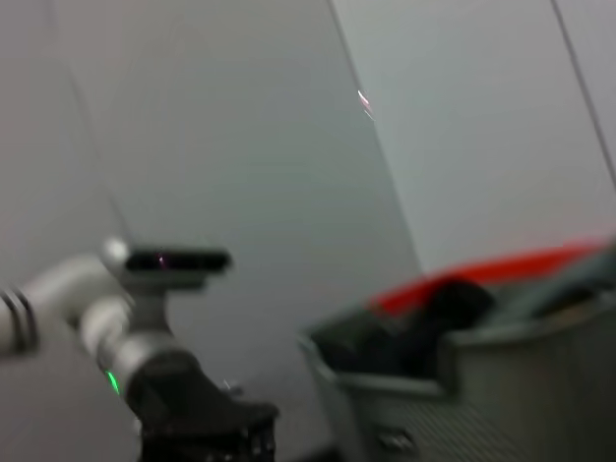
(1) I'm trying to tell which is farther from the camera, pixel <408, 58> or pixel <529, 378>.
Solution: Pixel <408, 58>.
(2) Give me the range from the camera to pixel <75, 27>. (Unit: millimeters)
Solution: 758mm.
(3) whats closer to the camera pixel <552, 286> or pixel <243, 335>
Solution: Pixel <552, 286>.
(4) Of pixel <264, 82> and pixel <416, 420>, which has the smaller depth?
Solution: Pixel <416, 420>.
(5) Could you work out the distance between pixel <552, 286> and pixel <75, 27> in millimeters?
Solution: 644mm.
